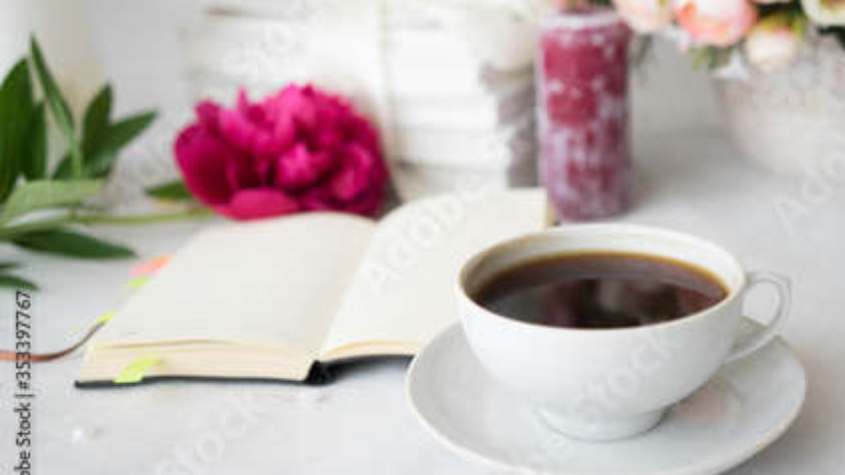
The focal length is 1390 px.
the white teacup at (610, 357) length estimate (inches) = 4.8
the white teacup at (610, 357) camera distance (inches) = 20.8
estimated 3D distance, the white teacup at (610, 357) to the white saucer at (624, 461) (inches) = 1.8
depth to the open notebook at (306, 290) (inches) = 27.1
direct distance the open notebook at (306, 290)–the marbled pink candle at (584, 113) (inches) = 8.2
